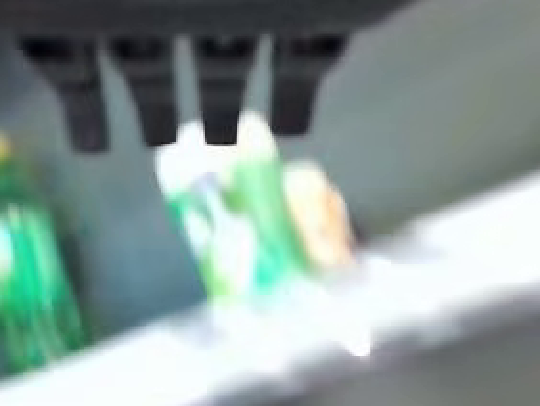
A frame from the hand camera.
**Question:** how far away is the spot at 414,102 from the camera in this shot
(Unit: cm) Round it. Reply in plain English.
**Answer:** The image puts the spot at 414,102 at a depth of 48 cm.

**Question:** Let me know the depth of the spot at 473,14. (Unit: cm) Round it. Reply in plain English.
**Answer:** From the lens, the spot at 473,14 is about 47 cm away.

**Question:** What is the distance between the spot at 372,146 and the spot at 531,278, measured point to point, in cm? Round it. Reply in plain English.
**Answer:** The segment joining the spot at 372,146 and the spot at 531,278 has a length of 29 cm.

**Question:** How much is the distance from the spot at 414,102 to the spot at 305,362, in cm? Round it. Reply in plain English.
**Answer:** The spot at 305,362 lies at a distance from the spot at 414,102 of about 31 cm.

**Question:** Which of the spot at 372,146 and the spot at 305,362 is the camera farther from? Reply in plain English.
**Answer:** Measured from the camera, the farther of the spot at 372,146 and the spot at 305,362 is the spot at 372,146.

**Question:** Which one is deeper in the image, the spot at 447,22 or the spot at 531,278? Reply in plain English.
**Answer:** For the spot at 531,278 versus the spot at 447,22, the deeper object is the spot at 447,22.

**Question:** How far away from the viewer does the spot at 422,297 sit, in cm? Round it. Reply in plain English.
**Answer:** The distance between the lens and the spot at 422,297 is 20 cm.

